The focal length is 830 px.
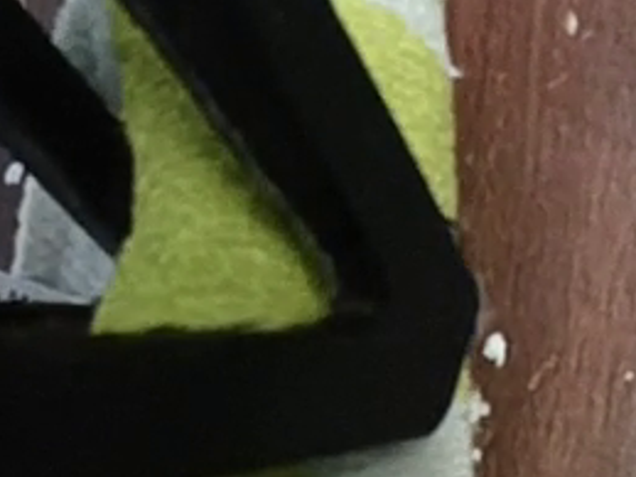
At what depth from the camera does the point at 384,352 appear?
0.220ft

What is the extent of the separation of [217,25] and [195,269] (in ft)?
0.071

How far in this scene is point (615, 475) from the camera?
0.318ft

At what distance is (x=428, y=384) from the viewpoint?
0.073 meters

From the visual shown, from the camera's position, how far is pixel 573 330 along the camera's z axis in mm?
102

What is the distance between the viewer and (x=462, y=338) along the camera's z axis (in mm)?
78

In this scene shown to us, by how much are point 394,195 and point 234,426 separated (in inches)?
0.95

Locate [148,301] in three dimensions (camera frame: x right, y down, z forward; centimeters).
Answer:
(-1.4, 0.5, 6.8)

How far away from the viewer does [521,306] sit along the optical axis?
105 mm

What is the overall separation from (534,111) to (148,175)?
5.8 centimetres

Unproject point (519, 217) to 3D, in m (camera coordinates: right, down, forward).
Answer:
(0.026, -0.003, 0.106)

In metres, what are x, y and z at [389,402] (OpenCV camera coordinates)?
(0.006, 0.014, 0.069)

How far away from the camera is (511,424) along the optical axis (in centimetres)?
10.3

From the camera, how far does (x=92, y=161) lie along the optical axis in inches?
3.70

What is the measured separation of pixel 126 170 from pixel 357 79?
0.146 feet

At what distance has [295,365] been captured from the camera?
0.186ft
